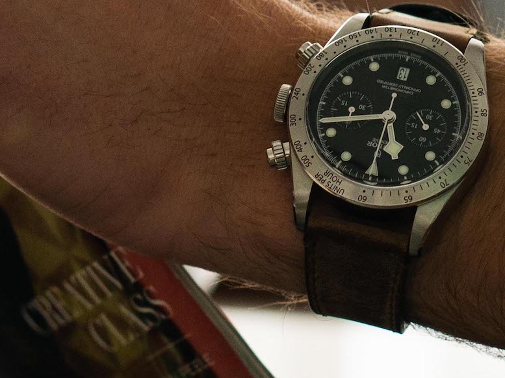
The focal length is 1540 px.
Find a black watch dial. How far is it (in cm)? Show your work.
Position in the image: (388, 113)
Opposite edges: (307, 115), (468, 110)
Apparent size = sqrt((468 - 307)^2 + (115 - 110)^2) = 161 px
Real size: about 3.4 cm
Depth = focal length * real size / apparent size = 1540 * 3.4 / 161 = 32.5 cm
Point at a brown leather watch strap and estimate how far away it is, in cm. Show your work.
Position in the image: (362, 232)
Opposite edges: (341, 315), (429, 6)
Apparent size = sqrt((429 - 341)^2 + (315 - 6)^2) = 321 px
Real size: about 6.7 cm
Depth = focal length * real size / apparent size = 1540 * 6.7 / 321 = 32.1 cm
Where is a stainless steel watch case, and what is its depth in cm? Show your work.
Position in the image: (400, 193)
Opposite edges: (298, 227), (475, 37)
Apparent size = sqrt((475 - 298)^2 + (227 - 37)^2) = 260 px
Real size: about 5.3 cm
Depth = focal length * real size / apparent size = 1540 * 5.3 / 260 = 31.4 cm
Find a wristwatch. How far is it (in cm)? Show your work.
Position in the image: (380, 149)
Opposite edges: (336, 315), (416, 4)
Apparent size = sqrt((416 - 336)^2 + (315 - 4)^2) = 321 px
Real size: about 6.7 cm
Depth = focal length * real size / apparent size = 1540 * 6.7 / 321 = 32.1 cm
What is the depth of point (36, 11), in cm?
30.9
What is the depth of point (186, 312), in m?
0.340
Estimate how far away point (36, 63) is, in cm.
31.0
